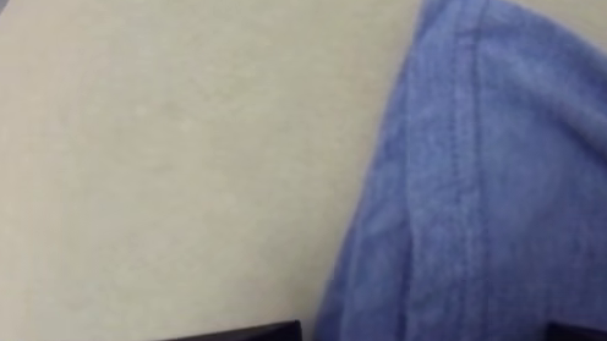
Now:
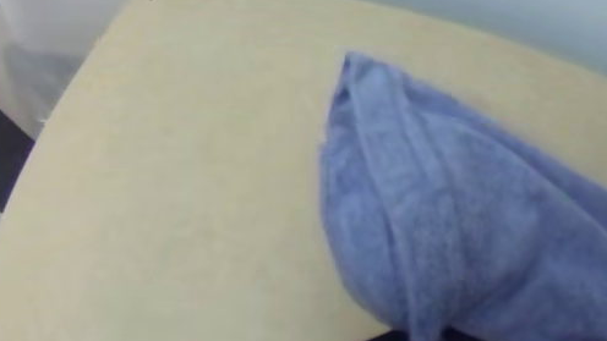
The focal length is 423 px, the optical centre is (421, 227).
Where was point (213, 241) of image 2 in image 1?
[175, 117]
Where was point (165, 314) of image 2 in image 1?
[106, 232]
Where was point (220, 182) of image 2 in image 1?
[192, 36]
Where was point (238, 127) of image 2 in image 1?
out of view
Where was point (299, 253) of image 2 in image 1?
[302, 126]
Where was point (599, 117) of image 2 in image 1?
out of view
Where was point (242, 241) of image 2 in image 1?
[217, 113]
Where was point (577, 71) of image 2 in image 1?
out of view
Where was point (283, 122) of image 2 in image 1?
out of view
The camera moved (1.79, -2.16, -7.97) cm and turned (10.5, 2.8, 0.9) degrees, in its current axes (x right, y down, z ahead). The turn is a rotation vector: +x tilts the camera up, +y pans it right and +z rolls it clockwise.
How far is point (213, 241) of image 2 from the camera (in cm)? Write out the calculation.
Match in image 1: (175, 117)
Lens distortion: too large to triangulate
Depth: about 20.8 cm
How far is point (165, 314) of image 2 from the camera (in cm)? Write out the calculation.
Match in image 1: (106, 232)
Lens distortion: too large to triangulate
Depth: about 19.2 cm
